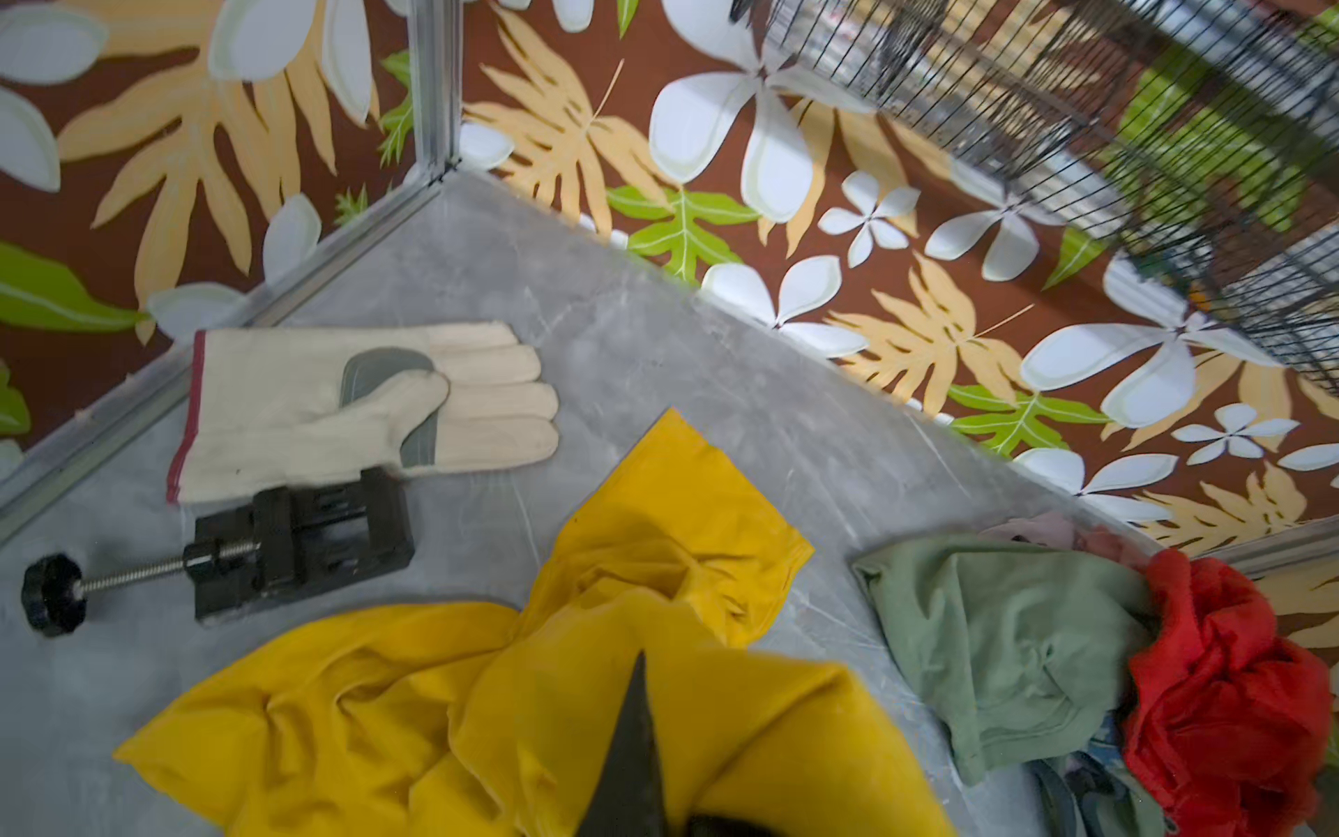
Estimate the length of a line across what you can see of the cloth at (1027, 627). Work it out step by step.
True size ≈ 23.2 cm
Edges: (908, 680), (1142, 577)
Size in the image = sqrt((1142 - 908)^2 + (680 - 577)^2) = 256 px
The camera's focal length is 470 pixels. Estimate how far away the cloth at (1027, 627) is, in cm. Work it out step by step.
Depth = focal length * true size / size in the image = 470 * 23.2 / 256 = 42.6 cm
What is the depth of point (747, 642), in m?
0.372
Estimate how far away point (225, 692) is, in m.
0.246
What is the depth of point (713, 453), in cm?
46.5
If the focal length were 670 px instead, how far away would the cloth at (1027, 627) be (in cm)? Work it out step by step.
Depth = focal length * true size / size in the image = 670 * 23.2 / 256 = 60.7 cm
